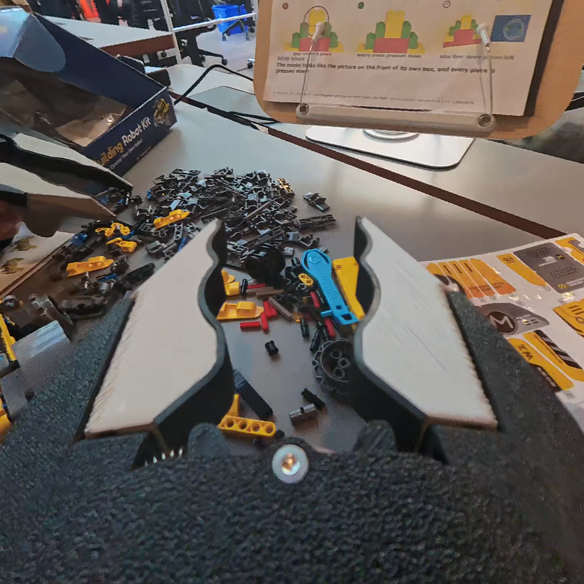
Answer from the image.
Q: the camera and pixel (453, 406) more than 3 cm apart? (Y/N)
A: Y
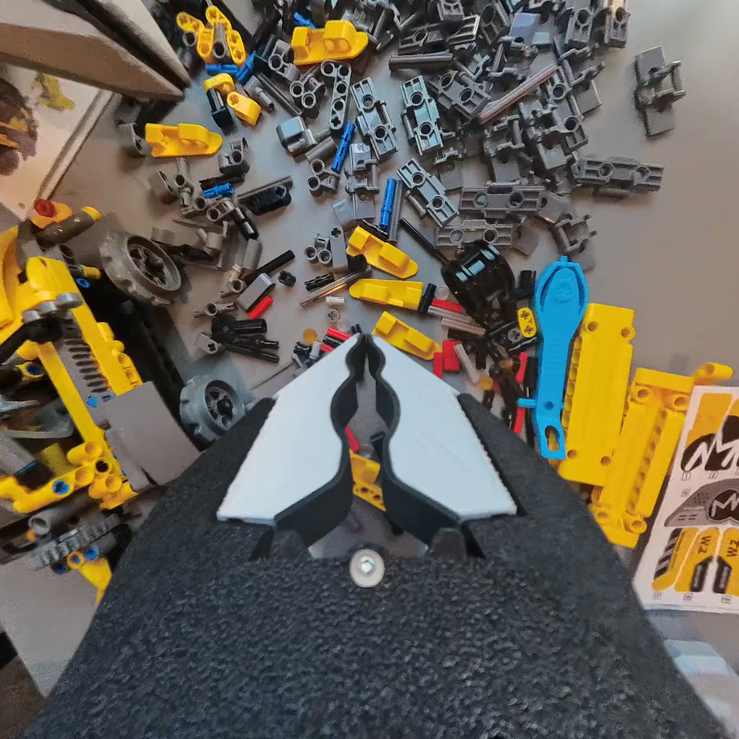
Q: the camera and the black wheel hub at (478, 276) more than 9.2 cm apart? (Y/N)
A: Y
